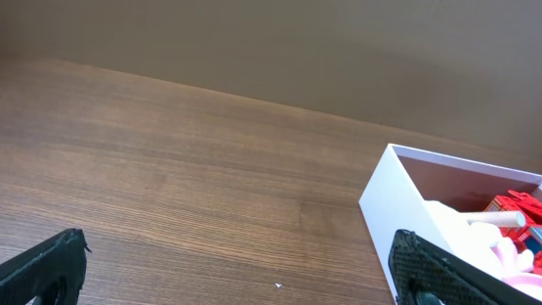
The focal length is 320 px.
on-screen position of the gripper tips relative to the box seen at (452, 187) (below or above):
Below.
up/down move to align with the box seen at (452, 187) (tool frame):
15.3 cm down.
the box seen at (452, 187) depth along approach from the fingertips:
24.1 cm.
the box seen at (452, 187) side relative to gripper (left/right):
Right.
